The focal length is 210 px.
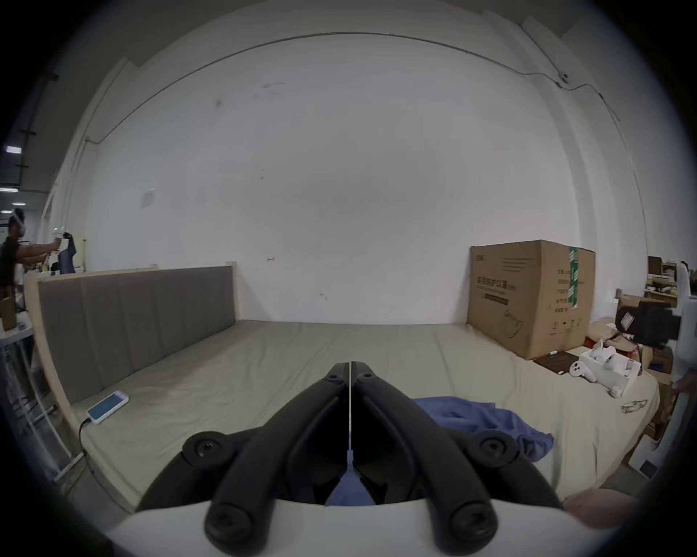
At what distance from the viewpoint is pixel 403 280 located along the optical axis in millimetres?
1207

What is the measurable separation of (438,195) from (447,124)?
0.61m

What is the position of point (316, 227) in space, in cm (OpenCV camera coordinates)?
(-19.5, -31.3, 119.8)

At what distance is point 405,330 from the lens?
109.6cm

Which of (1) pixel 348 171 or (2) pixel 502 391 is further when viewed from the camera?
(1) pixel 348 171

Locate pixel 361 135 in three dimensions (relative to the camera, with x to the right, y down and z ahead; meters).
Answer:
(0.085, -0.946, 1.136)

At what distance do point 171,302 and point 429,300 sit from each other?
136.3 cm

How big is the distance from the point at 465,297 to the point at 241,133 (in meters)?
1.97

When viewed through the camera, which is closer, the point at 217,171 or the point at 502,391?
the point at 502,391

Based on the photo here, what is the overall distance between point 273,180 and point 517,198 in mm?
1749

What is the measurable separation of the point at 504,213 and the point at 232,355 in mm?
1807

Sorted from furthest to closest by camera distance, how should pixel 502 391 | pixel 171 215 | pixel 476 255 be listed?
pixel 171 215 → pixel 476 255 → pixel 502 391

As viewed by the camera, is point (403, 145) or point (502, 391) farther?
point (403, 145)

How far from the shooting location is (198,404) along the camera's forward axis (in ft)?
1.26

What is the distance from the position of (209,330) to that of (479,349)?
1.33 metres

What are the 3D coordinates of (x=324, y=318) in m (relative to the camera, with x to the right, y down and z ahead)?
(-0.147, 0.237, 1.240)

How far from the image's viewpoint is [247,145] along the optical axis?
1.16 metres

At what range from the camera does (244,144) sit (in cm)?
115.9

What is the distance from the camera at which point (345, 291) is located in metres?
1.22

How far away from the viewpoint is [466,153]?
111.6 centimetres

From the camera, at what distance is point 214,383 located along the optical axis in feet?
1.65

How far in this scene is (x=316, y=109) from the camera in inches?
44.29

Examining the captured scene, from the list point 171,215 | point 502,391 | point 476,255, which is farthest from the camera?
point 171,215
